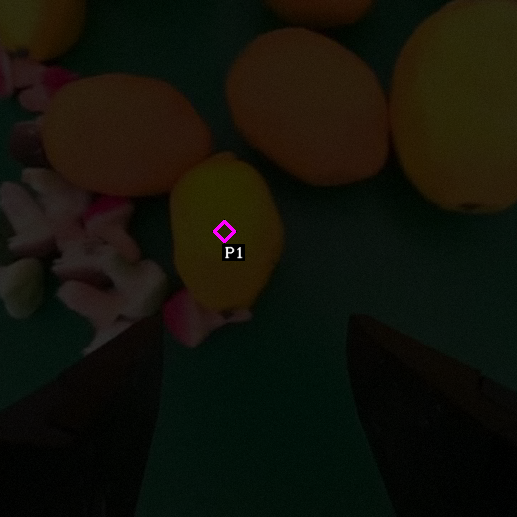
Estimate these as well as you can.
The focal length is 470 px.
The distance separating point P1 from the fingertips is 9 cm.
